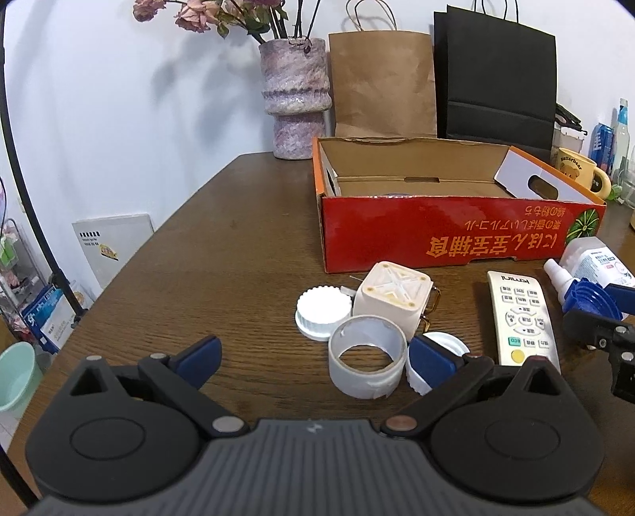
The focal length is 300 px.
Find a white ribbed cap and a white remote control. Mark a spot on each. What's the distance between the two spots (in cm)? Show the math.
White ribbed cap: at (324, 312), depth ≈ 19.6 cm
White remote control: at (522, 318), depth ≈ 16.5 cm
Difference across the image ≈ 13.6 cm
Depth difference = 19.6 - 16.5 = 3.1 cm
Total distance = √(difference across the image² + depth difference²) = √(13.6² + 3.1²) = 13.9 cm
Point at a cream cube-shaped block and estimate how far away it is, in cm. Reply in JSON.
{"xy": [391, 300], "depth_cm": 17.5}
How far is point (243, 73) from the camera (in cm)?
55.6
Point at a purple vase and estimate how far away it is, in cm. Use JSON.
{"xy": [294, 99], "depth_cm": 47.2}
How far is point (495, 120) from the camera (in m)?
0.448
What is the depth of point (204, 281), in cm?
25.8
